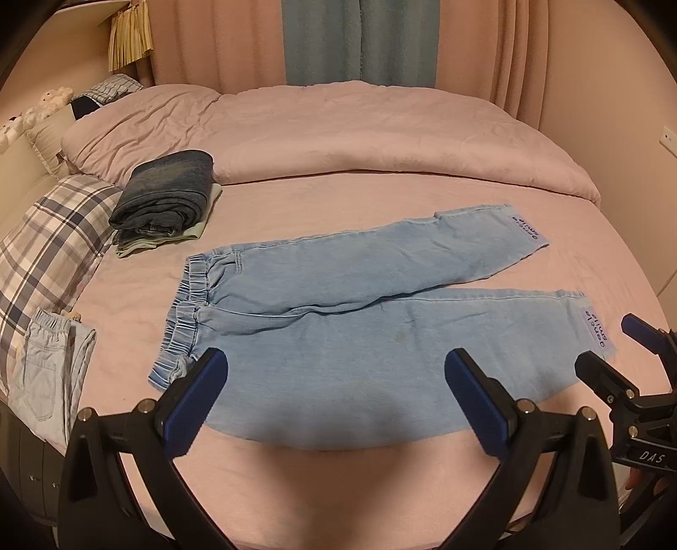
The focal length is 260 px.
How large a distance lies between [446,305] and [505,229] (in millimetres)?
217

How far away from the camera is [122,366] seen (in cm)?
26.3

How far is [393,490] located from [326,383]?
0.138 metres

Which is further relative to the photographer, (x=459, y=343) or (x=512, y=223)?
(x=512, y=223)

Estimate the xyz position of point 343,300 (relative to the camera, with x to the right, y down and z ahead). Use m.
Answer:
(0.006, 0.027, 0.320)

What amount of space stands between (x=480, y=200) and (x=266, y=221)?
442 mm

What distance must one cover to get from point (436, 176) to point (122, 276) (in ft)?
2.380

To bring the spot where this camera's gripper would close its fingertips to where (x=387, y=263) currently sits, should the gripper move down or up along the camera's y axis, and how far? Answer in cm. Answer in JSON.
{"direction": "up", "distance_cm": 5.4}

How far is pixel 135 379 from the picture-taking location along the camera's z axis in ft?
0.830

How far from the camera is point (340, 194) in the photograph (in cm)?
50.5

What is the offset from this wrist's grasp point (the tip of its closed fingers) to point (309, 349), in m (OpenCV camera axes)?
(-0.033, 0.047, 0.160)

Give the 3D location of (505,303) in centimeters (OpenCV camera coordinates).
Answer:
(23.3, 3.5, 31.0)

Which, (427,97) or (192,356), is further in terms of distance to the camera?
(427,97)

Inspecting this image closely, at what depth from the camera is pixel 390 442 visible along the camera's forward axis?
0.223 metres

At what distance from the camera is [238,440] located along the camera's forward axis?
22.4cm

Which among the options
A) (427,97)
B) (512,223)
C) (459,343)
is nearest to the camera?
(459,343)

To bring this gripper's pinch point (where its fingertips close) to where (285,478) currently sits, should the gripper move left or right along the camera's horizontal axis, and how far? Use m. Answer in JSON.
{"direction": "left", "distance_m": 0.052}

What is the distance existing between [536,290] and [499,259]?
81 mm

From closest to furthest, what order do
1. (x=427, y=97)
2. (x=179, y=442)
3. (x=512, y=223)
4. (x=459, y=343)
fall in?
(x=179, y=442) < (x=459, y=343) < (x=512, y=223) < (x=427, y=97)

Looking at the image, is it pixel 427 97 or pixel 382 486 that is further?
pixel 427 97

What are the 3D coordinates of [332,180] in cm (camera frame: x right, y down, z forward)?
(-1.2, -21.2, 54.3)

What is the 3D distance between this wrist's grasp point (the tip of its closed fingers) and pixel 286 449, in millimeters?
174

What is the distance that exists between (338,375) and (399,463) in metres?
0.119

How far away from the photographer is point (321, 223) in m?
0.443

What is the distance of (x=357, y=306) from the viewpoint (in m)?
0.324

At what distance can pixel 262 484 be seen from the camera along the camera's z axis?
193 mm

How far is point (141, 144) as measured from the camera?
1.577 ft
